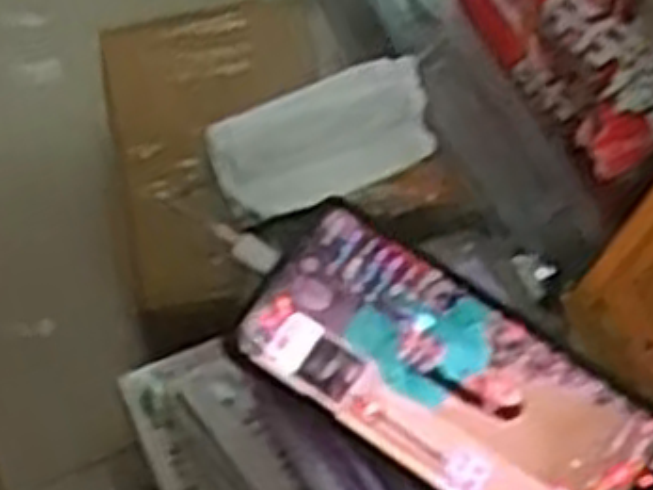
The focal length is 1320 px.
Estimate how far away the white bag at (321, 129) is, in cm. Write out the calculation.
Edges: (218, 186), (426, 101)
Physical size ≈ 9.4 cm
Apparent size = √((426 - 218)² + (186 - 101)²) = 225 px
Depth = focal length · physical size / apparent size = 1320 · 9.4 / 225 = 55.1 cm
